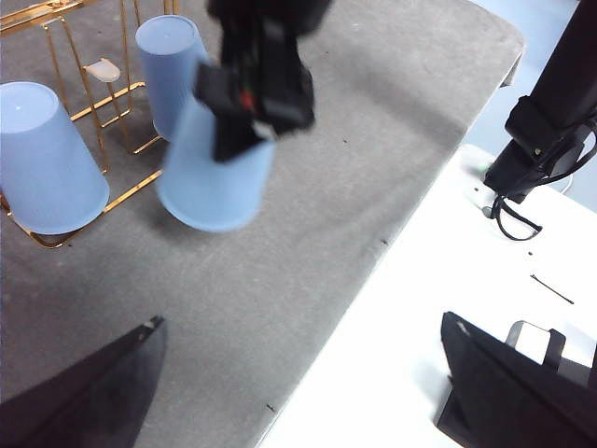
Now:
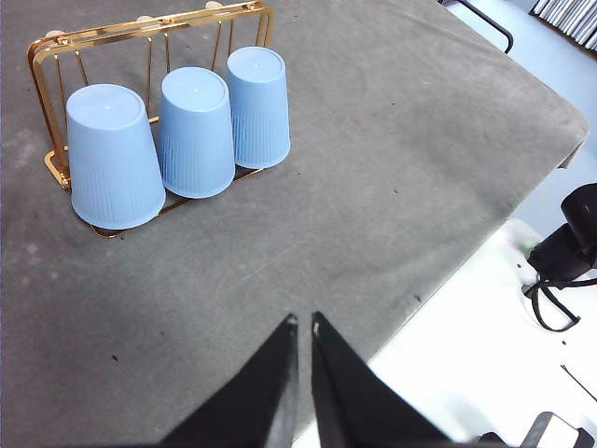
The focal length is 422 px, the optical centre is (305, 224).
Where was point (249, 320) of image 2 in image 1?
[220, 299]
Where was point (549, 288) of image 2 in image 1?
[509, 205]
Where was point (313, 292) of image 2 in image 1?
[280, 258]
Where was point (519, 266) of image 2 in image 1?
[476, 190]
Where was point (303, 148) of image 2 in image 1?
hidden
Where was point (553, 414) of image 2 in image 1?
[524, 322]
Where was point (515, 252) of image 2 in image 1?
[471, 177]
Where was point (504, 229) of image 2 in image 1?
[457, 156]
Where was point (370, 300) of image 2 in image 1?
[338, 253]
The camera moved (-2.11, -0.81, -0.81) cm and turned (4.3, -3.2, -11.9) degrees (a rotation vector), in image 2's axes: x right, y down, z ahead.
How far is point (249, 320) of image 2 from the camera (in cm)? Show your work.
Match in image 1: (220, 299)
Lens distortion: small
Corrected for the turn = (220, 299) rotated by (-4.3, 3.2, 11.9) degrees = (226, 314)
Shift in x = 226 − 249 = -23 px
Pixels from centre = 226 − 305 = -79 px
Depth = (focal length × move right − pixels from centre × move ahead) / shift = (422 × (-2.11) − (-79) × (-0.81)) / (-23) = (-890.42 − 63.99) / (-23) = -954.41 / (-23) = 41.5 cm
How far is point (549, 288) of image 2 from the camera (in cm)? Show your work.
Match in image 1: (509, 205)
Lens distortion: small
Corrected for the turn = (509, 205) rotated by (-4.3, 3.2, 11.9) degrees = (536, 283)
Shift in x = 536 − 549 = -13 px
Pixels from centre = 536 − 305 = 231 px
Depth = (focal length × move right − pixels from centre × move ahead) / shift = (422 × (-2.11) − 231 × (-0.81)) / (-13) = (-890.42 − (-187.11)) / (-13) = -703.31 / (-13) = 54.1 cm
